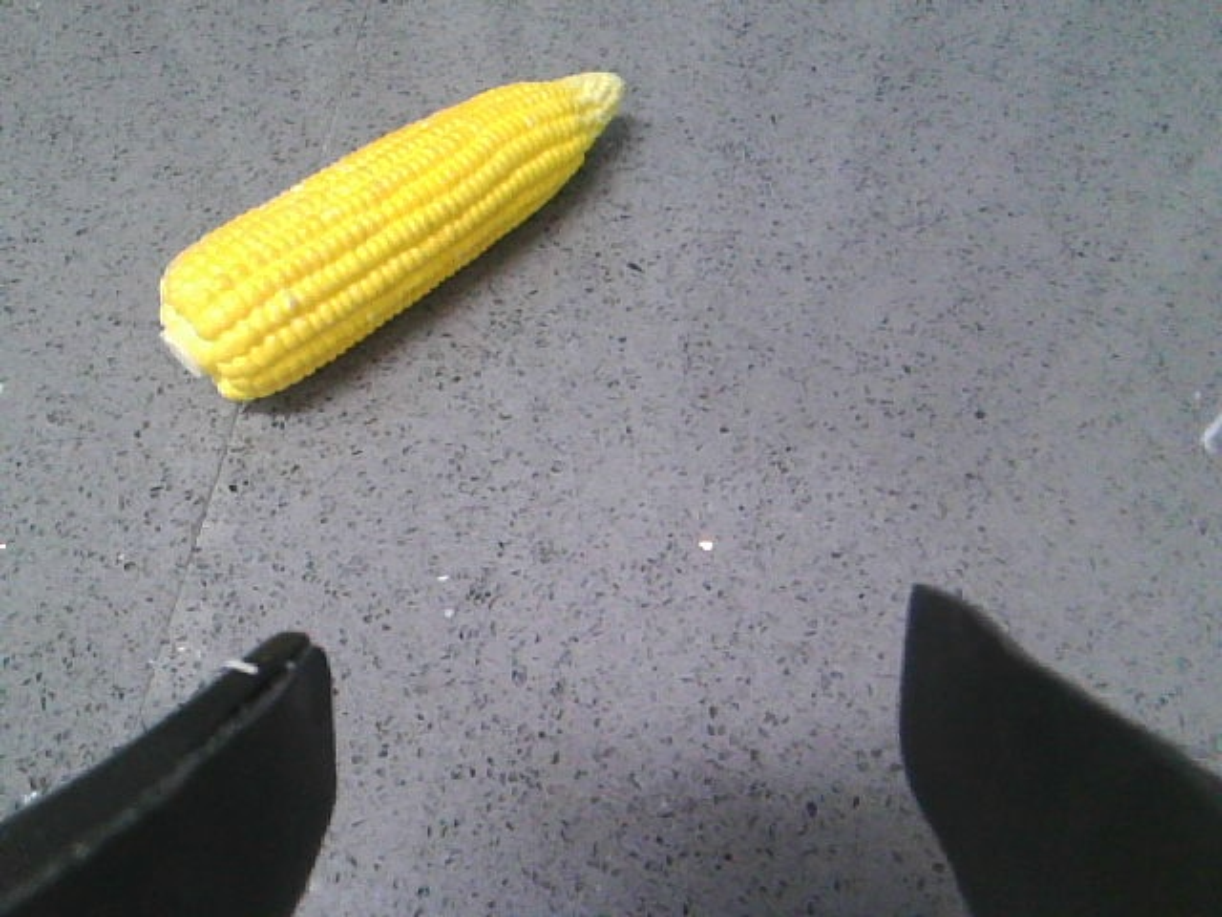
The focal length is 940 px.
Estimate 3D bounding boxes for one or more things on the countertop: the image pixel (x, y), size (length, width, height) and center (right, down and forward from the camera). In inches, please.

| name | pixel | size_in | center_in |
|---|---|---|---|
| yellow corn cob | [275, 293] | [7.0, 1.6, 1.8] | [-2.3, -3.1, 12.2] |

